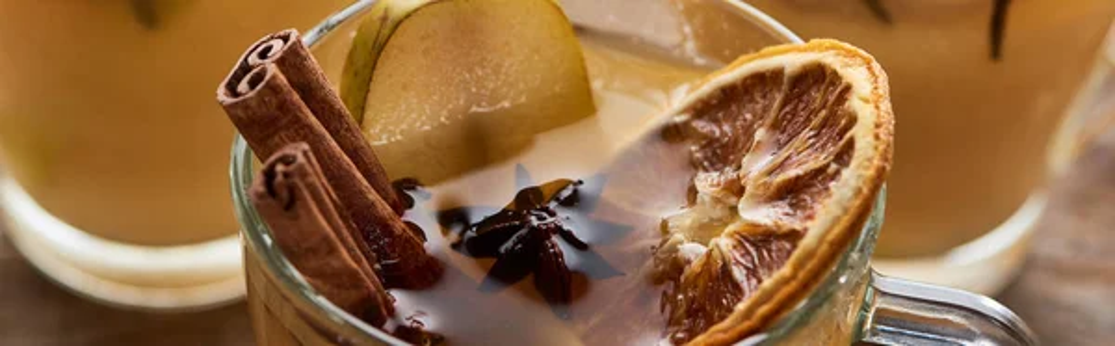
The photo places the star anise at a depth of 11.3 inches.
From the look of it, the whole spice at (354, 192) is 10.8 inches from the camera.
